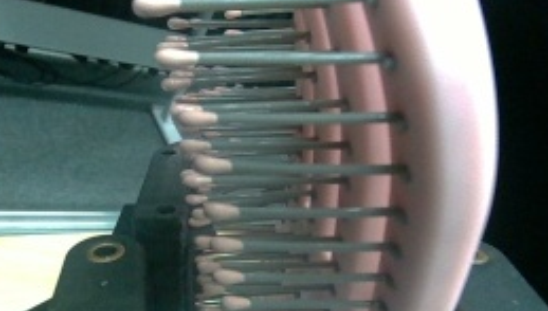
Prompt: closer one? pixel (60, 252) / pixel (102, 125)
Response: The closer one is pixel (60, 252).

Prompt: From where this photo was taken, how far away is pixel (510, 68)? Round it.
Response: Estimated at 4 feet.

Prompt: What distance separates pixel (32, 166) from the camera? Round it.
Response: Approximately 4 feet.

Prompt: which is deeper pixel (96, 3) or pixel (117, 92)
Response: The farther one is pixel (117, 92).

Prompt: Distance, pixel (102, 125) to pixel (117, 92)? Round it.
Response: It's about 1 foot.

Prompt: From where this photo was taken, how far away is pixel (536, 56)? Round it.
Response: Somewhere near 4 feet.

